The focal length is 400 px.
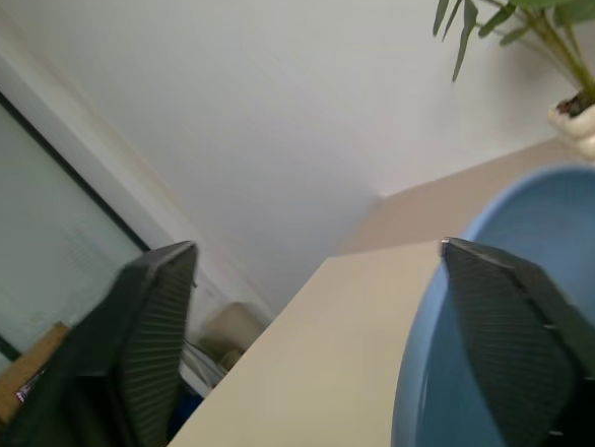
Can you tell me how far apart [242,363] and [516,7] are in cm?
68.3

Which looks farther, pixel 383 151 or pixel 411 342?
pixel 383 151

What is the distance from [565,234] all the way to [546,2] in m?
0.340

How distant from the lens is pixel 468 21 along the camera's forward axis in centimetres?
45.9

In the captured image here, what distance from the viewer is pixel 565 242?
0.153 meters

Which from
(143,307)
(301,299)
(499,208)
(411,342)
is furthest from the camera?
(301,299)

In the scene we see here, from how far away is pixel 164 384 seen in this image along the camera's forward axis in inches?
2.93

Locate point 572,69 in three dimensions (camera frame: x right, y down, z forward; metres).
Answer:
(0.305, -0.171, 0.454)

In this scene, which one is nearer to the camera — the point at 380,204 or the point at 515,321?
the point at 515,321

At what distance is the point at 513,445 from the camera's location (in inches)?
2.89

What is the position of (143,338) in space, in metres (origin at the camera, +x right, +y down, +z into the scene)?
(-0.026, 0.019, 0.066)

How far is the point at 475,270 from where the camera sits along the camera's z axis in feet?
0.288

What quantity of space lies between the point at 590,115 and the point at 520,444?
1.577ft

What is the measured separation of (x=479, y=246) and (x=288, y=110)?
2.677 ft

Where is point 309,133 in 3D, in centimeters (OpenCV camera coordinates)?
(2.5, -19.6, 87.9)

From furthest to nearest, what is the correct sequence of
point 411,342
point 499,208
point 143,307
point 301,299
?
point 301,299
point 499,208
point 411,342
point 143,307

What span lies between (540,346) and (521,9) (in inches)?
19.51

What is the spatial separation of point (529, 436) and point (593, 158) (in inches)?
19.42

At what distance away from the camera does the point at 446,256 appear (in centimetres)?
10.1

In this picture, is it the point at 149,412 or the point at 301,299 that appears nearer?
the point at 149,412

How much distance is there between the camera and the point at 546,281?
75mm

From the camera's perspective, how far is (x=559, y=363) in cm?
6.3

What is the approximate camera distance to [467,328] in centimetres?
9.1
